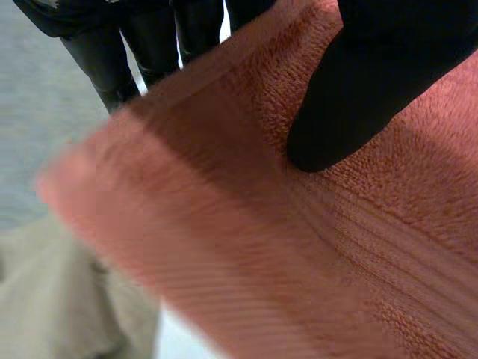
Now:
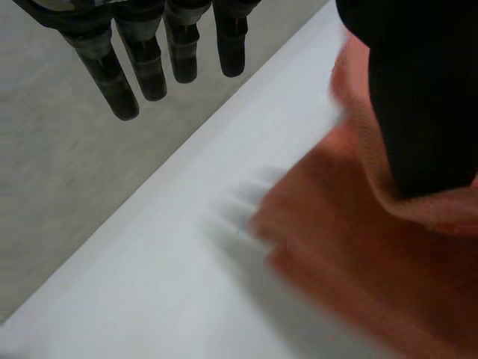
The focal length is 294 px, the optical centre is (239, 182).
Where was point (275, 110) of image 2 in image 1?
out of view
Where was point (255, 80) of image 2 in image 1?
out of view
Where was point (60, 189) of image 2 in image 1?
[58, 107]
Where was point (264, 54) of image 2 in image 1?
out of view
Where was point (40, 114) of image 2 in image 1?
[15, 32]
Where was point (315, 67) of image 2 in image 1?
out of view
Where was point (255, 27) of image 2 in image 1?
out of view
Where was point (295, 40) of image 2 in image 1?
out of view
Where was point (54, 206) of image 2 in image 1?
[57, 124]
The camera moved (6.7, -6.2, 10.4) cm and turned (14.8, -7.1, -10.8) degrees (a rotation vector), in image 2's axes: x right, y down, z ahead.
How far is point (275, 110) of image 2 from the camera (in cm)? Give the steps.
Match in image 1: out of view, so can't triangulate
Depth by eye ≈ 38.1 cm
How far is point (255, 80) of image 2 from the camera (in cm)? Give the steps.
Match in image 1: out of view, so can't triangulate
Depth by eye ≈ 61.2 cm
